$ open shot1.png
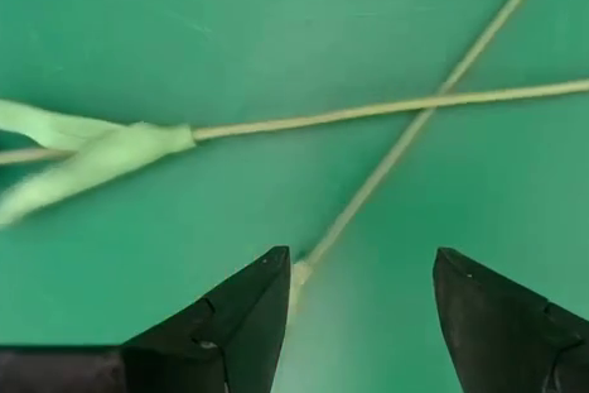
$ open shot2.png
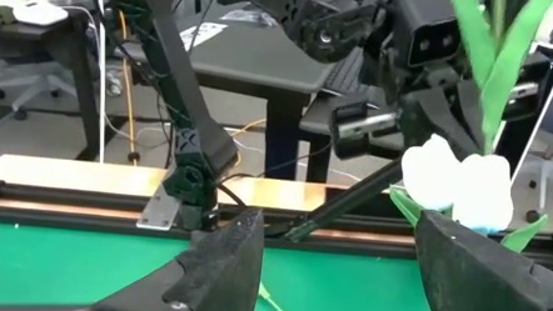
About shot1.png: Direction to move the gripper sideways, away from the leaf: right.
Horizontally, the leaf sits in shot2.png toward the right.
